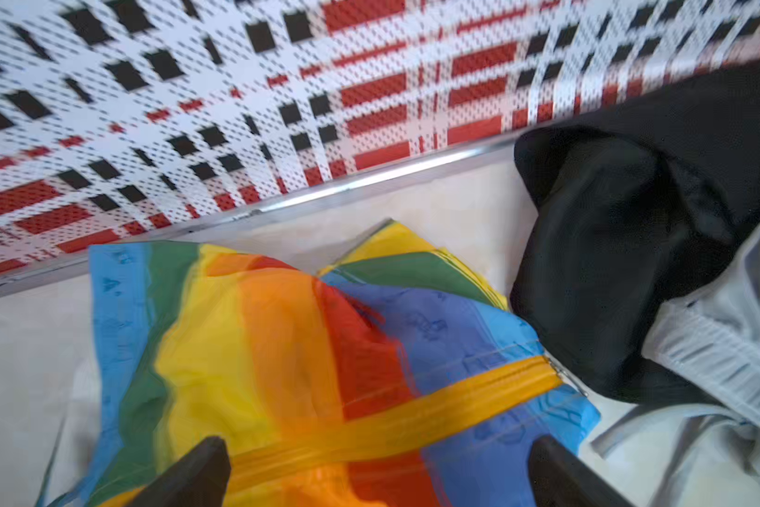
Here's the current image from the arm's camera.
Want the black garment seen at x=655, y=179 farther from the image centre? Push it from which side, right or left?
=> left
Imagine arms parked at each side of the frame. Which arm, left or right, would need to stretch less to reach the grey garment seen at x=732, y=336?
=> right
